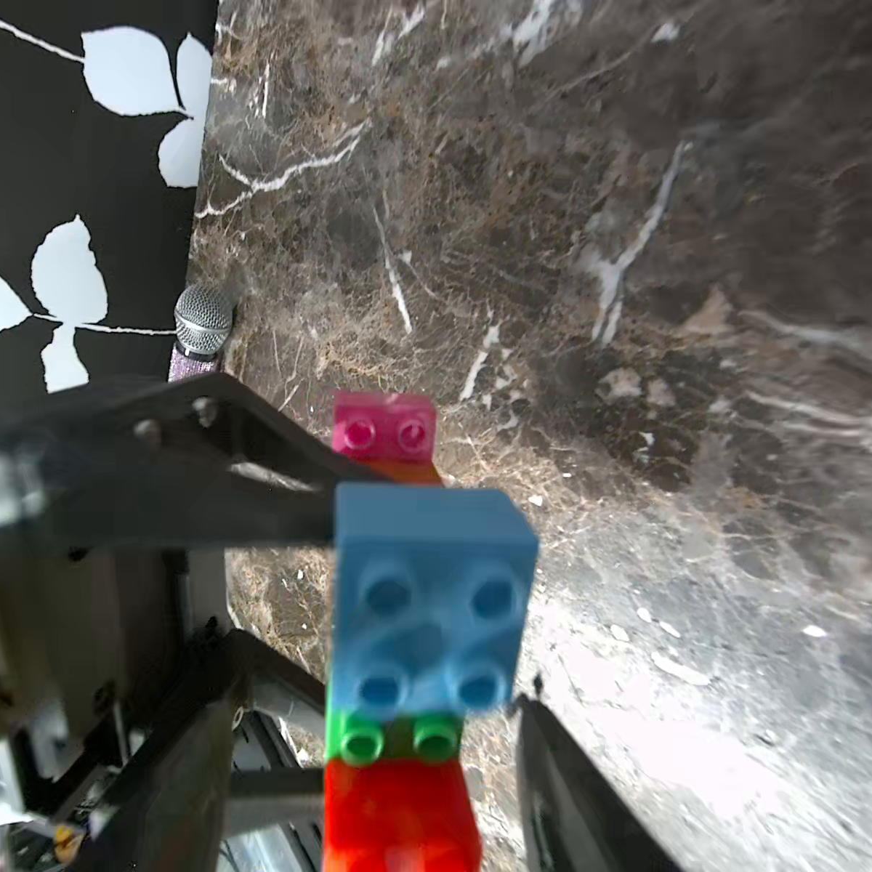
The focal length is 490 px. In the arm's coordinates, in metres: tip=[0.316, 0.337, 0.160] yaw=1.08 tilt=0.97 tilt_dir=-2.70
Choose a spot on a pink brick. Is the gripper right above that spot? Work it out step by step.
Pink brick: at (383, 434)
Where the gripper would land: (654, 605)
Gap right in the picture ≈ -0.027 m
Gap up in the picture ≈ 0.056 m
Picture right, in the arm's axes = (cos(yaw), sin(yaw)) = (cos(1.08), sin(1.08)) = (0.471, 0.882)
Picture up, in the arm's axes = (-sin(yaw), cos(yaw)) = (-0.882, 0.471)
Move = gap right × picture right + gap up × picture up = -0.027 × (0.471, 0.882) + 0.056 × (-0.882, 0.471) = (-0.062, 0.003) m
New position = tip + move = (0.316, 0.337) + (-0.062, 0.003) = (0.254, 0.340) m
Distance to move = √((-0.062)² + 0.003²) = 0.062 m
Lined up (within 0.02 m)? 0.062 ≥ 0.02, so no
